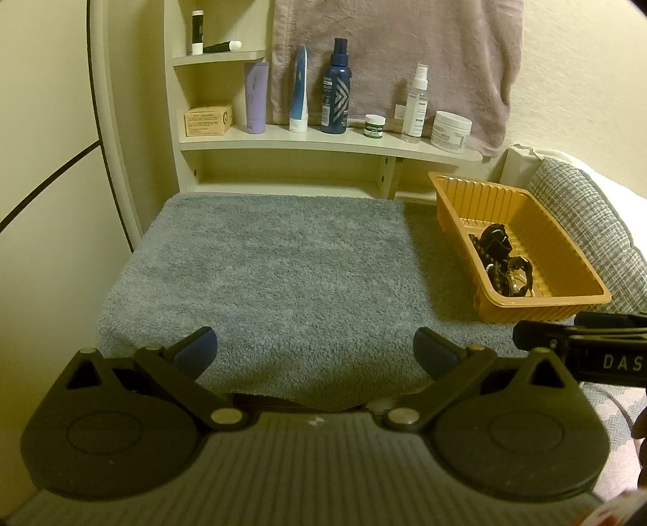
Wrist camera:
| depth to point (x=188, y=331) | 26.1 cm |
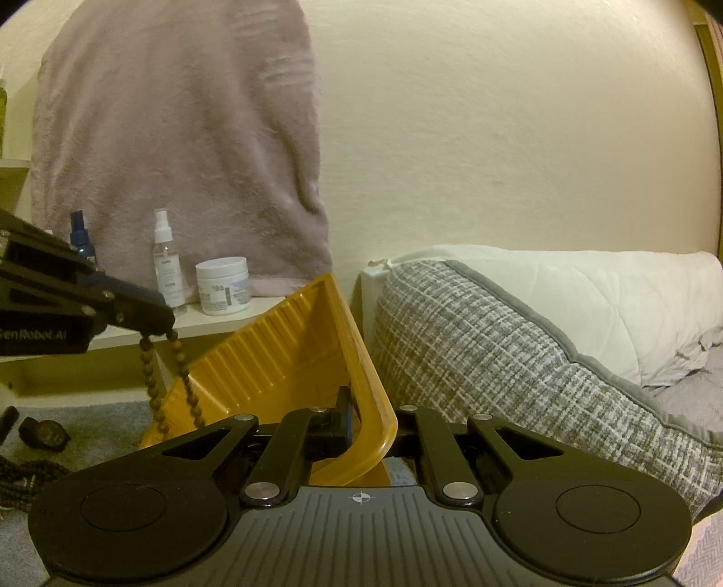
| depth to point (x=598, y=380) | 18.7 cm |
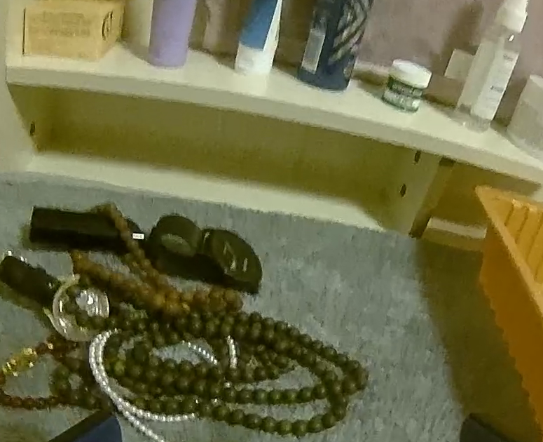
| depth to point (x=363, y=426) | 25.6 cm |
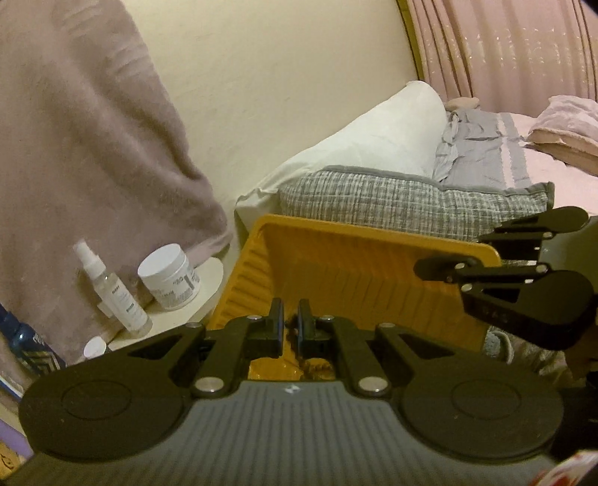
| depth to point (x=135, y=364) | 6.2 cm |
